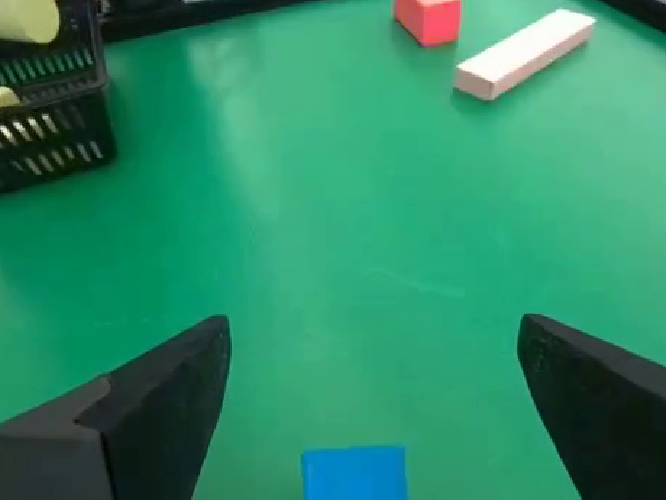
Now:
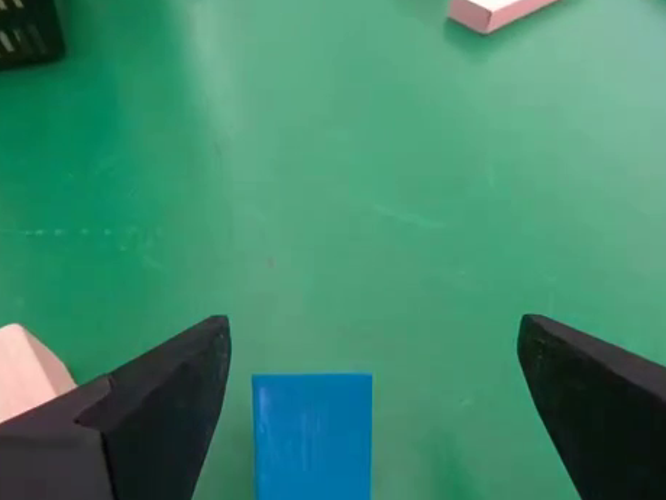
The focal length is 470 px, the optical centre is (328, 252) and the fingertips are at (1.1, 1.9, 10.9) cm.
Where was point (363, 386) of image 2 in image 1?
[397, 457]
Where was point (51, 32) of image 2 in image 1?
[105, 140]
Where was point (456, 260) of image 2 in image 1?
[477, 325]
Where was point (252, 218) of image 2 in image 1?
[290, 298]
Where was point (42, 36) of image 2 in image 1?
[98, 144]
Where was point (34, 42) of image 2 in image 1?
[91, 150]
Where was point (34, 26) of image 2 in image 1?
[91, 138]
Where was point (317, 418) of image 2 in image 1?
[359, 488]
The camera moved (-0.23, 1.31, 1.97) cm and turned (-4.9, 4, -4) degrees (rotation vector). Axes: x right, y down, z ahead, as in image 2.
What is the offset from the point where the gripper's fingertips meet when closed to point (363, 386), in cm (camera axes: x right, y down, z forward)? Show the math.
In image 1: (397, 457)
Lens distortion: small
With the camera's turn undone = (397, 457) rotated by (4.9, -4, 4) degrees = (350, 413)
Disparity in y = 413 - 386 = 27 px
Pixels from centre = 413 - 252 = 161 px
Depth = (focal length · move down - pixels from centre · move ahead) / disparity = (470 · 1.31 - 161 · 1.97) / 27 = (615.7 - 317.17) / 27 = 298.53 / 27 = 11.1 cm
Right of the camera = (x - centre x) · depth / focal length = (363 - 328) · 11.1 / 470 = 0.8 cm
Down from the camera = (y - centre y) · depth / focal length = (386 - 252) · 11.1 / 470 = 3.2 cm
Offset = (right, down, depth) - fingertips = (0.8, 3.2, 11.1) - (1.1, 1.9, 10.9) = (-0.3, 1.3, 0.2) cm
Between the fingers? maybe
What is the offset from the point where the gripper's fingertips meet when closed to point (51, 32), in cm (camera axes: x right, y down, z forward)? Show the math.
In image 1: (105, 140)
Lens distortion: small
With the camera's turn undone = (105, 140) rotated by (4.9, -4, 4) degrees = (67, 74)
Disparity in y = 74 - 32 = 42 px
Pixels from centre = 74 - 252 = -178 px
Depth = (focal length · move down - pixels from centre · move ahead) / disparity = (470 · 1.31 - (-178) · 1.97) / 42 = (615.7 - (-350.66)) / 42 = 966.36 / 42 = 23.0 cm
Right of the camera ≈ -13.7 cm
Down from the camera ≈ -10.9 cm
Offset = (right, down, depth) - fingertips = (-13.7, -10.9, 23.0) - (1.1, 1.9, 10.9) = (-14.8, -12.8, 12.1) cm
Between the fingers? no
